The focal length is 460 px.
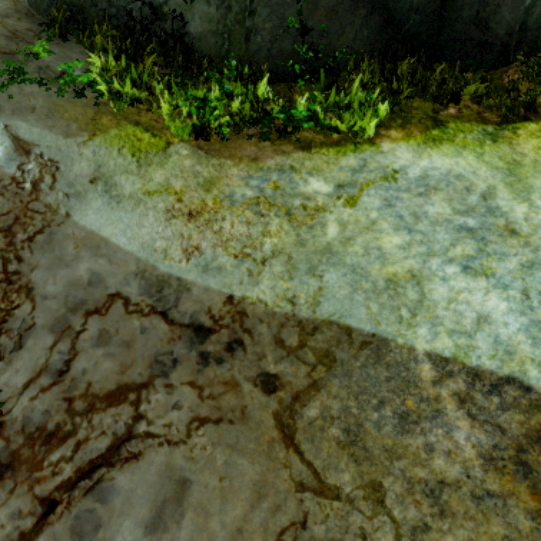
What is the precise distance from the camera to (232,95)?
595cm

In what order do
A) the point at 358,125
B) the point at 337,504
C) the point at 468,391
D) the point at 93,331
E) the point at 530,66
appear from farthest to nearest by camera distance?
1. the point at 530,66
2. the point at 358,125
3. the point at 93,331
4. the point at 468,391
5. the point at 337,504

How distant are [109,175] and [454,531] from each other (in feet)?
14.6

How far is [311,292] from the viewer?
419 cm

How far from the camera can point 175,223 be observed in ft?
15.4

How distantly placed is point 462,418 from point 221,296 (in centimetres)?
214

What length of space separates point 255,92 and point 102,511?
16.2ft

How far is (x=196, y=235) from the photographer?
15.2 feet

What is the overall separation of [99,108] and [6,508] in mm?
4441

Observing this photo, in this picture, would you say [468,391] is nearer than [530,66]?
Yes

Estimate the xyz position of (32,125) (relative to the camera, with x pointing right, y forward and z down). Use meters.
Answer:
(-2.90, 5.36, -1.79)

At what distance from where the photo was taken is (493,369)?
3.48m

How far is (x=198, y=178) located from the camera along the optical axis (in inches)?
201

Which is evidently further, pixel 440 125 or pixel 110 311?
pixel 440 125

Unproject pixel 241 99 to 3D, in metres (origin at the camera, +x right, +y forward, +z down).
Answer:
(-0.39, 5.80, -2.27)

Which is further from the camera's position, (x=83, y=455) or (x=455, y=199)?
(x=455, y=199)

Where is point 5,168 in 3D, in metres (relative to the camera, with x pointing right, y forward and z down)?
(-2.97, 4.97, -1.17)

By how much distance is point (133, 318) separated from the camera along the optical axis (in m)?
4.12

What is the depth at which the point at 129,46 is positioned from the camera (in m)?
6.44

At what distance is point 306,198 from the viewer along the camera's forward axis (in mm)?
4920

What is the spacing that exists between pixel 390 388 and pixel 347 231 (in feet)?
5.38

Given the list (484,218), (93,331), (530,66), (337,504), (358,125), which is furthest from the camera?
(530,66)

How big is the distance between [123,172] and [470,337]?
12.7 feet
